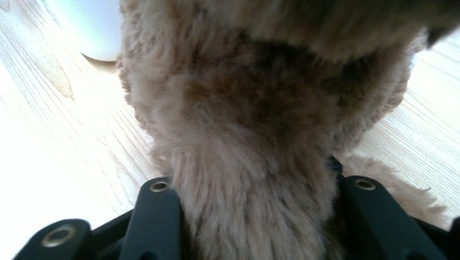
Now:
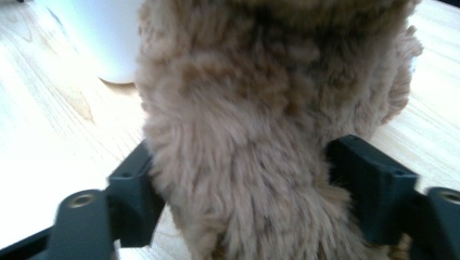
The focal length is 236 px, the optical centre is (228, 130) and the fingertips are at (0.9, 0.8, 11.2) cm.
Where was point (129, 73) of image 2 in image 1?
[114, 49]
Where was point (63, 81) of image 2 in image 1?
[42, 55]
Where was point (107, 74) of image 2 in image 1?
[91, 50]
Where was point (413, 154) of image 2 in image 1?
[404, 148]
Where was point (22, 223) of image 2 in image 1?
out of view
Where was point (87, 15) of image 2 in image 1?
out of view
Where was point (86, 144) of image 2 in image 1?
[64, 122]
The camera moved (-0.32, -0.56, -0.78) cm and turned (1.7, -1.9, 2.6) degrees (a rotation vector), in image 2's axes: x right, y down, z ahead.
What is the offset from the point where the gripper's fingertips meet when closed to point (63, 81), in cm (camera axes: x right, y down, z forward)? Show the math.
In image 1: (42, 55)
Lens distortion: small
Corrected for the turn = (42, 55) rotated by (-1.7, 1.9, -2.6) degrees = (53, 72)
Shift in x = 53 - 63 = -10 px
Pixels from centre = 53 - 228 = -175 px
Depth = (focal length × move right - pixels from centre × move ahead) / shift = (236 × (-0.32) - (-175) × (-0.78)) / (-10) = (-75.52 - 136.5) / (-10) = -212.02 / (-10) = 21.2 cm
Right of the camera ≈ -15.0 cm
Down from the camera ≈ -4.4 cm
Offset = (right, down, depth) - fingertips = (-15.0, -4.4, 21.2) - (0.9, 0.8, 11.2) = (-15.9, -5.2, 10.0) cm
Between the fingers? no
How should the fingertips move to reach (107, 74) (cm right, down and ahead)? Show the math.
In image 1: (91, 50)
Lens distortion: small
Corrected for the turn = (91, 50) rotated by (-1.7, 1.9, -2.6) degrees = (99, 65)
Shift in y = 65 - 74 = -9 px, too small to triangulate
Estimated depth ≈ 19.7 cm
Right of the camera ≈ -10.2 cm
Down from the camera ≈ -4.8 cm
Offset = (right, down, depth) - fingertips = (-10.2, -4.8, 19.7) - (0.9, 0.8, 11.2) = (-11.1, -5.6, 8.5) cm
Between the fingers? no
